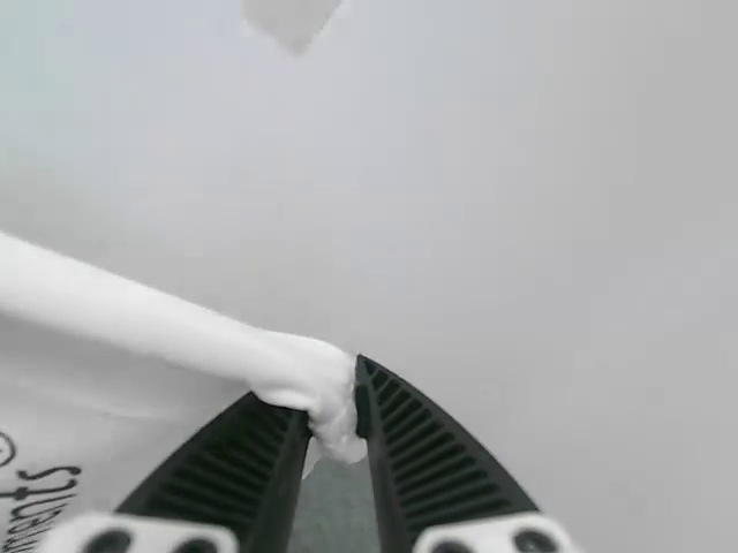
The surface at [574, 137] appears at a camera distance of 0.451 m.
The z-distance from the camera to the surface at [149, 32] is 0.384 m.
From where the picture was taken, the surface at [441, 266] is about 0.518 m away.
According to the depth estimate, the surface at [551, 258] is 0.516 m from the camera.
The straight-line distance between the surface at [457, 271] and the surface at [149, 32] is 0.332 m.
